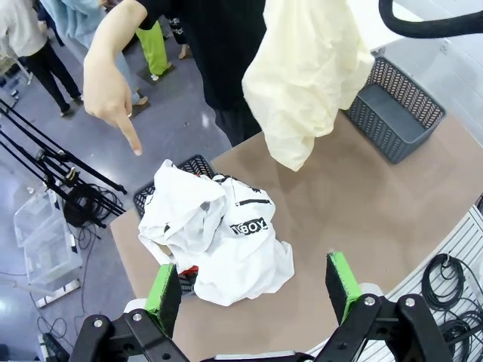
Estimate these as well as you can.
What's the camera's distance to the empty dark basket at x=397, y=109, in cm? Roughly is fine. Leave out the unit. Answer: 79
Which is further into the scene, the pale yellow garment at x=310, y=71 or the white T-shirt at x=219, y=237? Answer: white T-shirt
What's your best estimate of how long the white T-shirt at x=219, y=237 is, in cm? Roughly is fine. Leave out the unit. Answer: 36
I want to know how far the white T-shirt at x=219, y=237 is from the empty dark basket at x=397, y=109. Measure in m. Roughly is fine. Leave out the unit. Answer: 0.72
